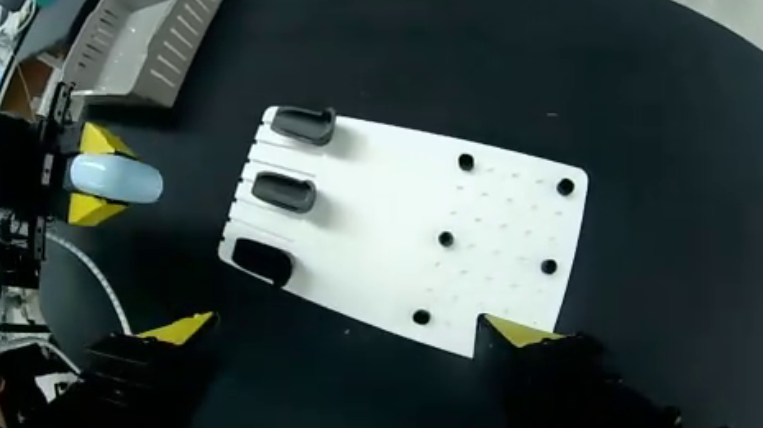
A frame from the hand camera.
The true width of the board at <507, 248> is 15.9 centimetres.
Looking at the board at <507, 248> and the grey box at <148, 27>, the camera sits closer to the board.
